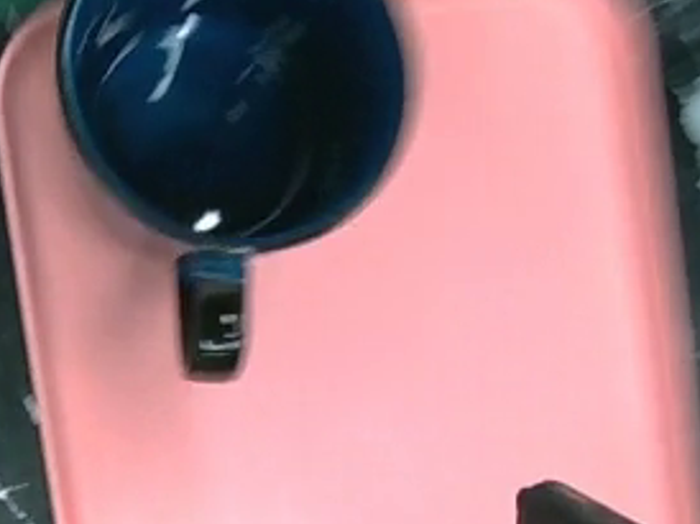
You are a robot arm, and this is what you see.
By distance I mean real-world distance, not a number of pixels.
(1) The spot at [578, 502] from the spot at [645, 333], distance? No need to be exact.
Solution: 25 centimetres.
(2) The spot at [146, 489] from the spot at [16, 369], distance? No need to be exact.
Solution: 6 centimetres.
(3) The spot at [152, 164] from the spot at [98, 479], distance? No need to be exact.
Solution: 10 centimetres.
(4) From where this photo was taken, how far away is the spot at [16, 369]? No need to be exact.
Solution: 31 centimetres.
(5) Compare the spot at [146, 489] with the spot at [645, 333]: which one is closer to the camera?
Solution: The spot at [146, 489].
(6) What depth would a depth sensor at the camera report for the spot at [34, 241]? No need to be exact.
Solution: 31 centimetres.
